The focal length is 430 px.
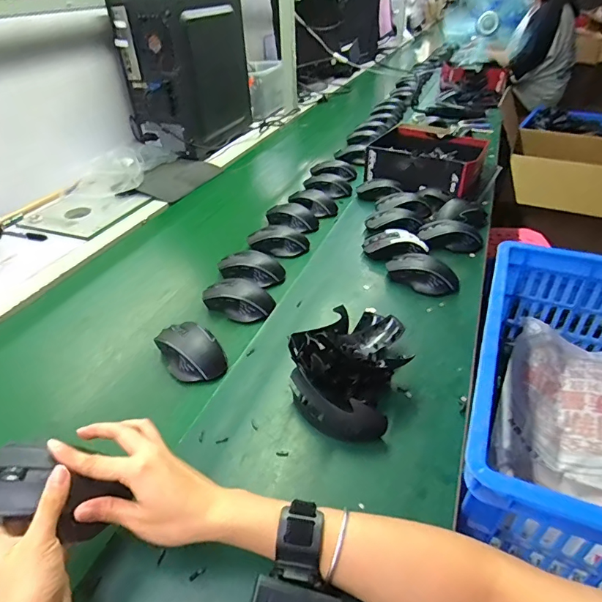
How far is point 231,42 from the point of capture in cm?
125.3

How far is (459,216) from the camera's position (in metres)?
0.854

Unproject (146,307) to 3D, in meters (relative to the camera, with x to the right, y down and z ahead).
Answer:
(-0.255, 0.011, 0.712)

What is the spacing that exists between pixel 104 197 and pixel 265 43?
1.192 meters

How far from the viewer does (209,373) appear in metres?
0.568

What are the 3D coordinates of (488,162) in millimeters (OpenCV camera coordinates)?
(512, -376, 1178)

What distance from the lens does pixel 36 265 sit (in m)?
0.807

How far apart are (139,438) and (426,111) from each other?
1.408 meters

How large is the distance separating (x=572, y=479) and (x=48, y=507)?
24.68 inches

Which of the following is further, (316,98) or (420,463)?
(316,98)

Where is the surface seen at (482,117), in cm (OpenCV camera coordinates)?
(61.0, -61.5, 145.0)

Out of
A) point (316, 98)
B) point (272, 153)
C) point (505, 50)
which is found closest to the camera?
point (272, 153)

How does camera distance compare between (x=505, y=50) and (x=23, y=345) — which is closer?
(x=23, y=345)

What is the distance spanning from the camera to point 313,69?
6.351 ft

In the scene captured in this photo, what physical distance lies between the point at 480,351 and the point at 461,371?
0.052 m

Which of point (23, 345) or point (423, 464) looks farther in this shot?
point (23, 345)

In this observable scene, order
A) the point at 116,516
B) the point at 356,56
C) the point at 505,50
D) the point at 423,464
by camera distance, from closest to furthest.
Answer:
the point at 116,516 → the point at 423,464 → the point at 356,56 → the point at 505,50

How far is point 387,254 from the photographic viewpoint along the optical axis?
30.36 inches

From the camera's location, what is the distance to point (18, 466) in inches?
14.15

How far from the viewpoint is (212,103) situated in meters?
1.251

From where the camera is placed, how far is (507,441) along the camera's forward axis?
0.603 meters

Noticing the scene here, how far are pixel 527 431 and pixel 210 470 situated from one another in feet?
1.504

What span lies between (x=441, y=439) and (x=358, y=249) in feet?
1.321
